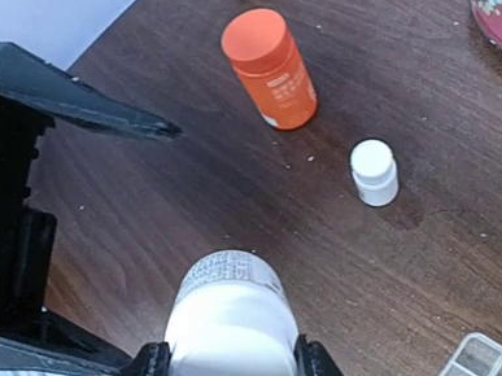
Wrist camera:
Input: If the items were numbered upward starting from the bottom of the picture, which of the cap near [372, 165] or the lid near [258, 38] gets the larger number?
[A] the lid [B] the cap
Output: A
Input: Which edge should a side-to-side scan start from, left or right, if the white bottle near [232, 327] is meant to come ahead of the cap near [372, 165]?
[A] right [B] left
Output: B
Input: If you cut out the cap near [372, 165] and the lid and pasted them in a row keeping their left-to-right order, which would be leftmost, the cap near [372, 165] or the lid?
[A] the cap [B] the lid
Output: B
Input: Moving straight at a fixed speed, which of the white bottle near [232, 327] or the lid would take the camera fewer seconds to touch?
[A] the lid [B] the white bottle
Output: B
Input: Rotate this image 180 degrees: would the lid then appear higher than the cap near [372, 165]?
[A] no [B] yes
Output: A
